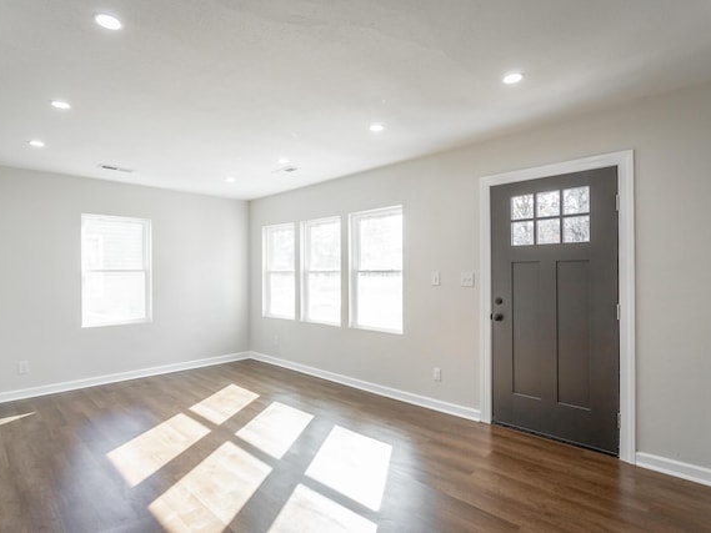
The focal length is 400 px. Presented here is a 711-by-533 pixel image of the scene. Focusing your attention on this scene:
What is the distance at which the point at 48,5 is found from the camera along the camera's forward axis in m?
1.73

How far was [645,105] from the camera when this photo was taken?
2907 millimetres

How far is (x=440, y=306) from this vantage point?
4037 mm

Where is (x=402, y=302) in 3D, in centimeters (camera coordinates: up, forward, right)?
(-39, 437, 51)

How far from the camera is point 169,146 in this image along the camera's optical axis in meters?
3.73

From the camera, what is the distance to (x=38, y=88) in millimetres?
2515

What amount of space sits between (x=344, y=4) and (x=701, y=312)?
287cm

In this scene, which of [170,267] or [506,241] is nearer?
[506,241]

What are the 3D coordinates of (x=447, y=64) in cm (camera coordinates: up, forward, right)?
(118, 236, 53)

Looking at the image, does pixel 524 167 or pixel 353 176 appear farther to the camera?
pixel 353 176

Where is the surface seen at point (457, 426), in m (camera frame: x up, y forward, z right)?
(-1.42, 3.61, 0.91)

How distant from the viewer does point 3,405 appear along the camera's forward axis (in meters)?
4.14

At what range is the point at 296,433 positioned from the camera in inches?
134

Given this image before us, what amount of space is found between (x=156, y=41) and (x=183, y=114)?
3.24ft

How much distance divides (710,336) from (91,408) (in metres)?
5.24

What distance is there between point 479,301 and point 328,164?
2156 mm

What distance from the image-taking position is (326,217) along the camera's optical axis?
527 cm

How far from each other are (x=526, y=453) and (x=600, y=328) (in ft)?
3.57

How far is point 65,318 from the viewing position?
468cm

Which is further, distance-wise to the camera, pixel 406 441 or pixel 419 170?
pixel 419 170

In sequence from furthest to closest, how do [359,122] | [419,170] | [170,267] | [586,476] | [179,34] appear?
[170,267] → [419,170] → [359,122] → [586,476] → [179,34]

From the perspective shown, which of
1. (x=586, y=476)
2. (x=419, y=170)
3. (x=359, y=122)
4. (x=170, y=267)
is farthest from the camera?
(x=170, y=267)

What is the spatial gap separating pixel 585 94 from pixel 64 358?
583 cm
